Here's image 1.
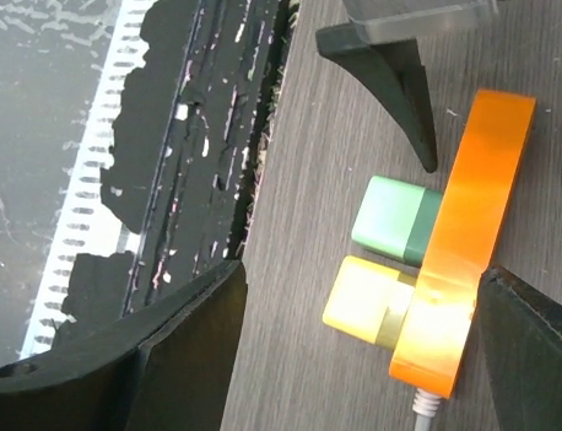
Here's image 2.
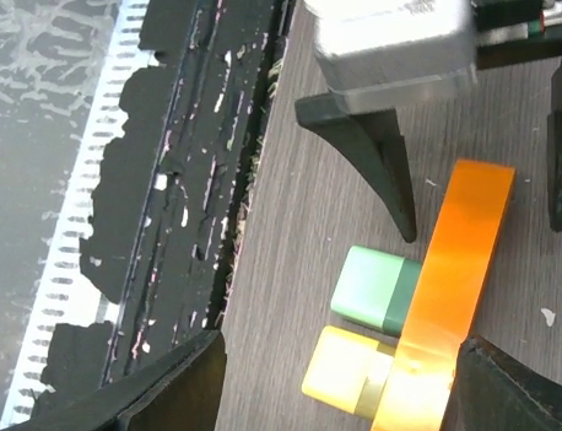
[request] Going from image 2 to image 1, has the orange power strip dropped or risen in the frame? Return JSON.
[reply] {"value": "risen"}
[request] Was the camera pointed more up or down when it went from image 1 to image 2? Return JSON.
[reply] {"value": "up"}
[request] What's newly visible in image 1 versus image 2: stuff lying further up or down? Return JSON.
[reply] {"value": "down"}
